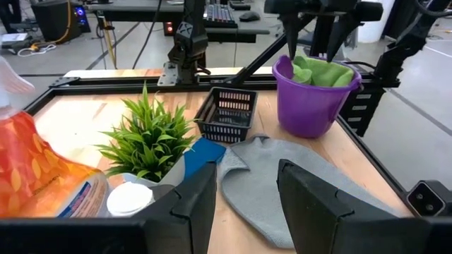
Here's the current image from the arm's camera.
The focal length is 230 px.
> To slide the purple bucket near (309,103) to the horizontal centre of the photo, which way should it move, left or right?
left
> In a 180-degree rotated copy of this photo, is the gripper to the right of the plant?
no
